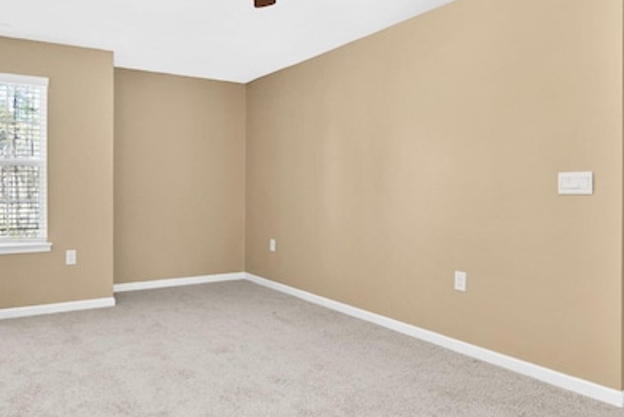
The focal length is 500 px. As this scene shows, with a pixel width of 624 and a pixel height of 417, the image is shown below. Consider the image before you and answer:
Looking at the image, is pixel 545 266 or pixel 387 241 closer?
pixel 545 266

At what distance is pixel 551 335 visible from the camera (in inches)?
121

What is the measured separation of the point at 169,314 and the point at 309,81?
2621mm

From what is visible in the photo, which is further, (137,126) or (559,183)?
(137,126)

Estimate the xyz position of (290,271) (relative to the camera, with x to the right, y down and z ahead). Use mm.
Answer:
(-249, 670, 5332)

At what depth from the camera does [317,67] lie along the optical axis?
4.88 meters

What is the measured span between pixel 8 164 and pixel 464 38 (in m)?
3.75

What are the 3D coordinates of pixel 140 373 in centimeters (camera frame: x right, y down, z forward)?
(-105, 100, 293)

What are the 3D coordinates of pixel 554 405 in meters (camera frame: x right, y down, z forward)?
(1.24, 1.02, 2.78)

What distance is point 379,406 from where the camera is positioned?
2648mm

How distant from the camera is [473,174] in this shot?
351 cm

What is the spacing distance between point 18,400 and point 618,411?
3087 mm

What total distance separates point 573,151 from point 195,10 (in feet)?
8.62

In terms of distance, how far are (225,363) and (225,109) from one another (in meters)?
3.53

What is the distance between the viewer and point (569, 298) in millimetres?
2996

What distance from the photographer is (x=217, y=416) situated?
2434 mm

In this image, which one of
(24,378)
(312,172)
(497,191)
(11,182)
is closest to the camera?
(24,378)

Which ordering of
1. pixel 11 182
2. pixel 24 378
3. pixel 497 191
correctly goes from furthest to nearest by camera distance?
pixel 11 182 → pixel 497 191 → pixel 24 378

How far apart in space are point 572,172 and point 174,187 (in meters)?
3.97

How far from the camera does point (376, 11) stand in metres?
3.73

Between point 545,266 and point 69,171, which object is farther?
point 69,171

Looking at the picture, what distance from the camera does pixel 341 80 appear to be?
4.60 m

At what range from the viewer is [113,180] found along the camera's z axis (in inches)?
198
